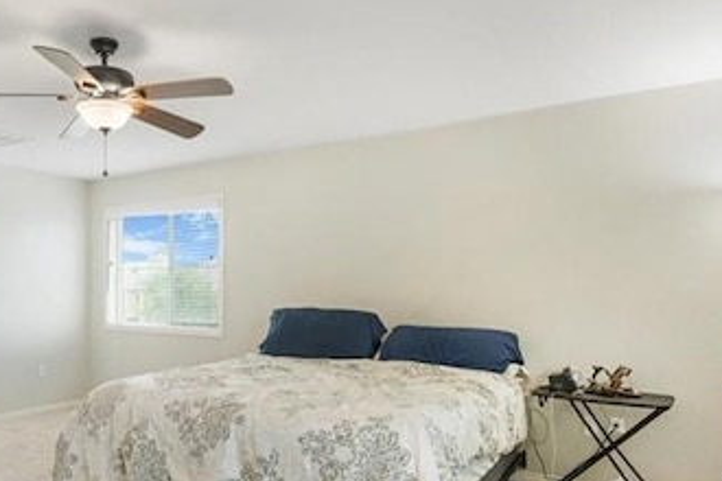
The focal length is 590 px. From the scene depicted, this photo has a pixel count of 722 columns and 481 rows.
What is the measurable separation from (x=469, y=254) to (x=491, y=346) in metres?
0.73

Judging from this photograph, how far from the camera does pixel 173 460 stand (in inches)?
98.8

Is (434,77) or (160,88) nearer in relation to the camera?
(160,88)

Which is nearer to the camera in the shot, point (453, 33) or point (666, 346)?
point (453, 33)

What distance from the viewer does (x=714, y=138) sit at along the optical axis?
376 cm

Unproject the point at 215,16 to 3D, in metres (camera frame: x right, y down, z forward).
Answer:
(-0.65, -0.96, 2.59)

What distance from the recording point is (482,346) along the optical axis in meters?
3.80

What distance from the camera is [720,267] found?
3.67 m

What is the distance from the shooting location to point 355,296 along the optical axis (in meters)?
4.63

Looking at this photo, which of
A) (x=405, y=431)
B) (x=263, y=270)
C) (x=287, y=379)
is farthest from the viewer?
(x=263, y=270)

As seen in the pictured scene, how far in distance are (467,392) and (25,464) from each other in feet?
9.84

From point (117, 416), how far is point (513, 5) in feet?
8.44

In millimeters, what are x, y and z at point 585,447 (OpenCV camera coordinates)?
(1340, 1297, 3853)

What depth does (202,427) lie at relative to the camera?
8.08ft

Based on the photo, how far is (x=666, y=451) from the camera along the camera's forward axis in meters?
3.66

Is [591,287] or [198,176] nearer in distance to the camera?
[591,287]

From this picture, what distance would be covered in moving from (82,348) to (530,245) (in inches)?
177

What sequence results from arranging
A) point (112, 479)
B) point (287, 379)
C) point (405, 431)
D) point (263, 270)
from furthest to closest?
point (263, 270), point (287, 379), point (112, 479), point (405, 431)

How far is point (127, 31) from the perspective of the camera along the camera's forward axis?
8.66 ft

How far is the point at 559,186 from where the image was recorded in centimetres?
407

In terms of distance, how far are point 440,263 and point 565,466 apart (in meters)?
1.53

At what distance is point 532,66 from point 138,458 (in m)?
2.84

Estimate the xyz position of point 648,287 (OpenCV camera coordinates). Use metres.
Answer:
(1.61, 0.30, 3.80)
